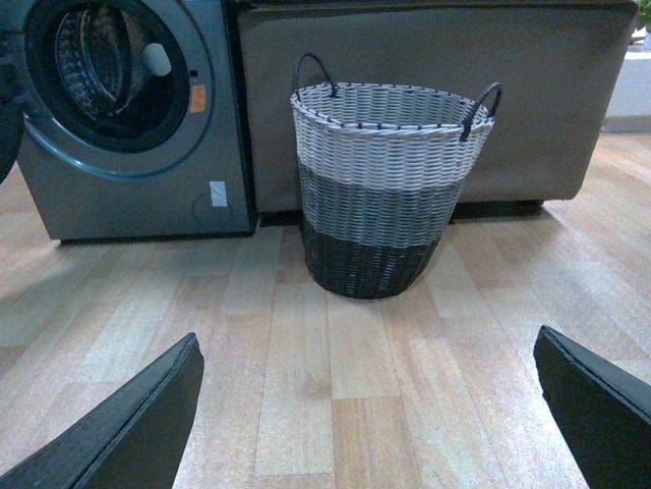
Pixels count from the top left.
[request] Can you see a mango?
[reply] No
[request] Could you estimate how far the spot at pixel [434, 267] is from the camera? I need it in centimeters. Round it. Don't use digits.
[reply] One hundred four centimetres
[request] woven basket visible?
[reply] Yes
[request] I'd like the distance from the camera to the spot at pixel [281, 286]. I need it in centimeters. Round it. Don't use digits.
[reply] Ninety-eight centimetres
